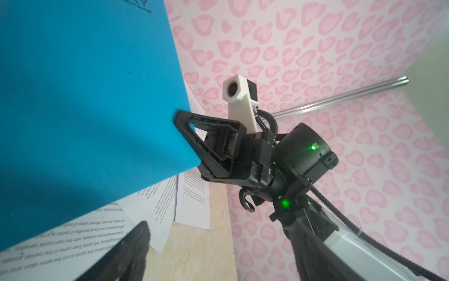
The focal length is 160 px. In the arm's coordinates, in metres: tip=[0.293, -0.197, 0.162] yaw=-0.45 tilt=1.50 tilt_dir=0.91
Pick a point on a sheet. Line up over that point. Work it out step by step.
Sheet: pixel (55, 256)
Spot straight below the gripper: (35, 260)
Error right in the image ≈ 0.012 m
Error up in the image ≈ 0.006 m
Image right, in the arm's axes = (cos(yaw), sin(yaw)) = (cos(-0.45), sin(-0.45)) = (0.900, -0.435)
Image up, in the arm's axes = (-sin(yaw), cos(yaw)) = (0.435, 0.900)
Move = error right × image right + error up × image up = 0.012 × (0.900, -0.435) + 0.006 × (0.435, 0.900) = (0.013, 0.000) m
Goal = tip + move = (0.293, -0.197) + (0.013, 0.000) = (0.306, -0.197) m
Length of the move = √(0.013² + 0.000²) = 0.013 m
Lined up before moving (within 0.02 m)? 0.013 < 0.02, so yes
